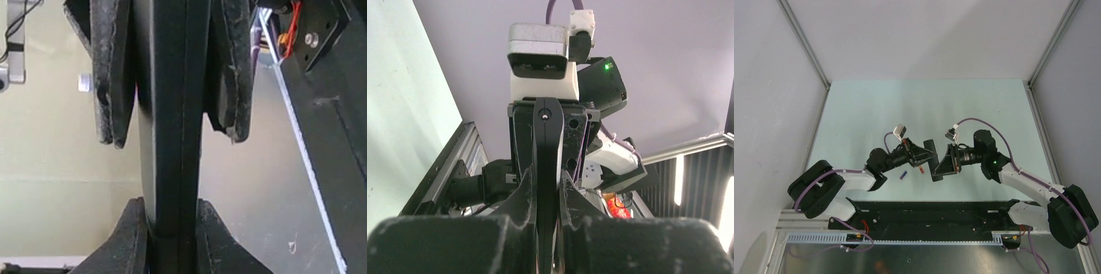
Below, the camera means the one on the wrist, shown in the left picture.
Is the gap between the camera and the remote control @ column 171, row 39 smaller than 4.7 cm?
no
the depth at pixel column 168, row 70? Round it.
9 cm
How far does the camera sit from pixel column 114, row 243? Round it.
10 cm
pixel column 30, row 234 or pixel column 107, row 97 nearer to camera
pixel column 107, row 97
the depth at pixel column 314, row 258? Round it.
43 cm
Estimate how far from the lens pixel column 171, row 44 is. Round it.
8 cm
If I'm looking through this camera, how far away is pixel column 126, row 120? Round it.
9 cm
